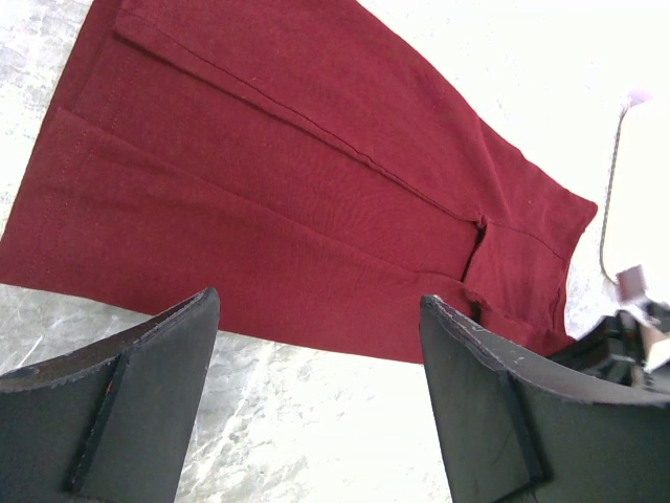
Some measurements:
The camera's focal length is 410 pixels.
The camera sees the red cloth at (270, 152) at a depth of 28cm.
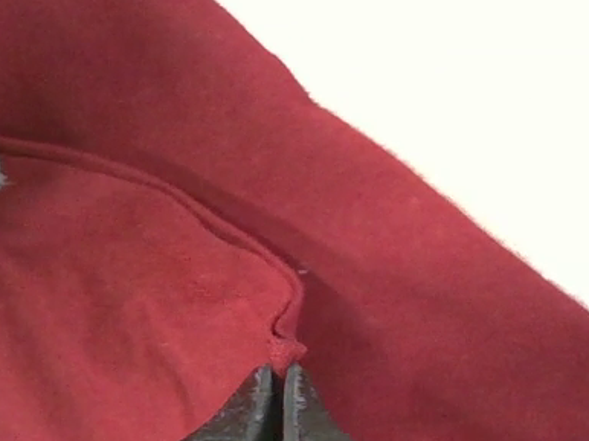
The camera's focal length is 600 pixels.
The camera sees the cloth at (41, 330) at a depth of 21cm.
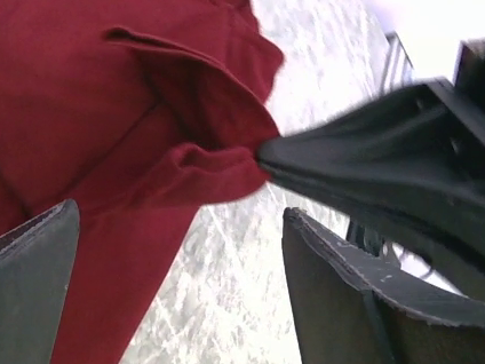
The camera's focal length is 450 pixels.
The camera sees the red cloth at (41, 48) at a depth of 24cm.
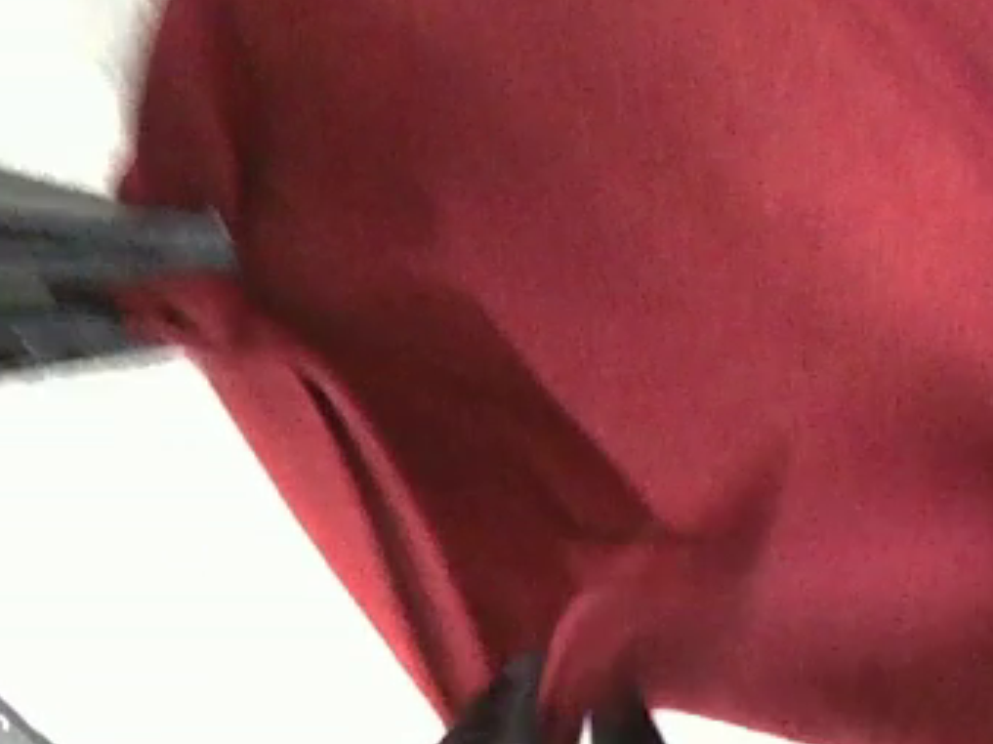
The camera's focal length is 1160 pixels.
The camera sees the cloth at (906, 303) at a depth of 14cm.
